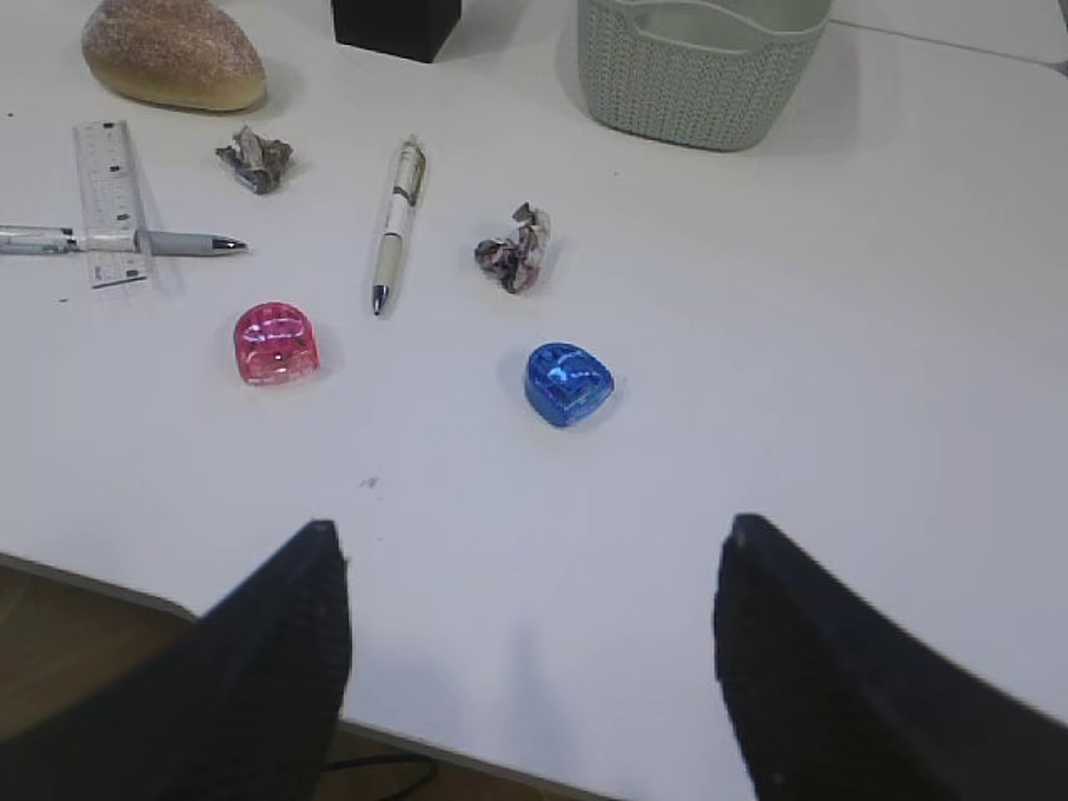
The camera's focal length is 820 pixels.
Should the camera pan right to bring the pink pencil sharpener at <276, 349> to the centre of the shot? no
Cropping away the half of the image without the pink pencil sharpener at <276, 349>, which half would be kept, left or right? left
